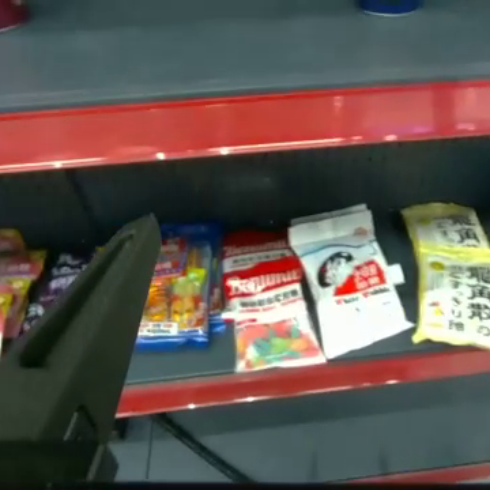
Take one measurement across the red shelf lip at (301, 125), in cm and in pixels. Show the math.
True size ≈ 4.0 cm
Edge pixels: (299, 91), (303, 147)
Size in pixels = sqrt((303 - 299)^2 + (147 - 91)^2) = 56 px
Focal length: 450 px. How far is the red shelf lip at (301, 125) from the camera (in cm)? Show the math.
Depth = focal length * true size / size in pixels = 450 * 4.0 / 56 = 32.1 cm
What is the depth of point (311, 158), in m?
0.73
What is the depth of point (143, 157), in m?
0.33
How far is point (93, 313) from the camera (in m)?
0.09
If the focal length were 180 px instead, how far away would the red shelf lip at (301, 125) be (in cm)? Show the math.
Depth = focal length * true size / size in pixels = 180 * 4.0 / 56 = 12.9 cm
